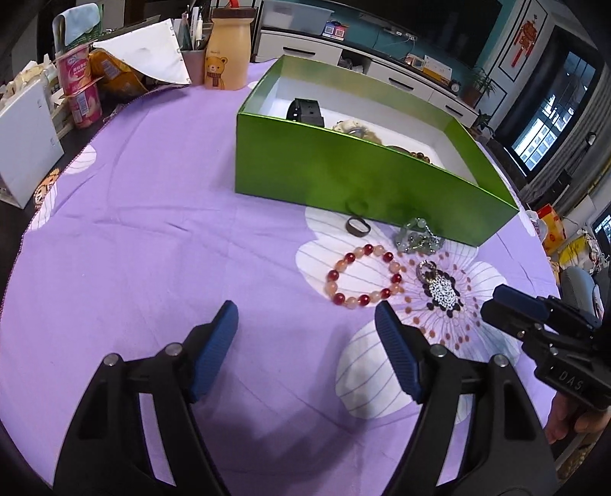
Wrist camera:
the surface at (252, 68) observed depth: 14.3in
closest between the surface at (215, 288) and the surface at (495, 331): the surface at (215, 288)
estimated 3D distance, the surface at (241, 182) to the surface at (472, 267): 9.7in
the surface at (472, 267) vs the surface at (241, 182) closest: the surface at (241, 182)
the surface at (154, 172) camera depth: 6.9in
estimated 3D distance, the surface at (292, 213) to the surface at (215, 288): 3.3in
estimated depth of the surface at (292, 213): 7.4in
